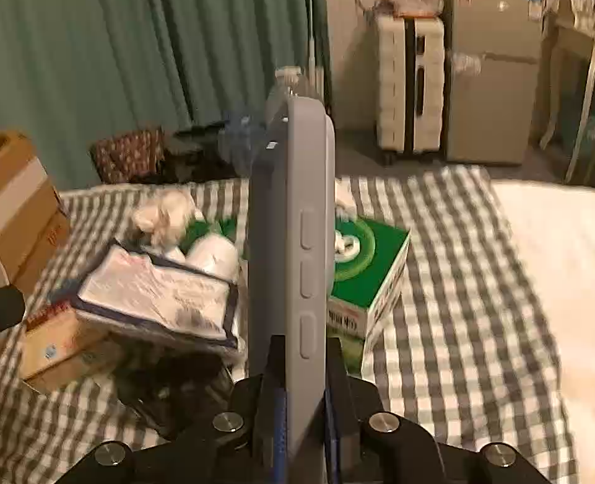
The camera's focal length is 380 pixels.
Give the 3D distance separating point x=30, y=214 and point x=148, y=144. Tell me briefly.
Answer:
Best guess: 148.1 centimetres.
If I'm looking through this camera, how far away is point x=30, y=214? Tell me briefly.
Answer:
I'd say 35.4 centimetres.
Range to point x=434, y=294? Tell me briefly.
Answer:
30.9 centimetres or so.
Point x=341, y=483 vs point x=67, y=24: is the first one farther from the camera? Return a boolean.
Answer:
false
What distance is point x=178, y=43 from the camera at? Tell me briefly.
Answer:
Approximately 182.5 centimetres.
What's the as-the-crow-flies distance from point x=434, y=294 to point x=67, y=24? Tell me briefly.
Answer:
166.0 centimetres
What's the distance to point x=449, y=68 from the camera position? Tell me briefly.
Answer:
The camera is 132.6 centimetres from point x=449, y=68.
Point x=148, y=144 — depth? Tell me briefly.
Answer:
It's about 170.6 centimetres away.
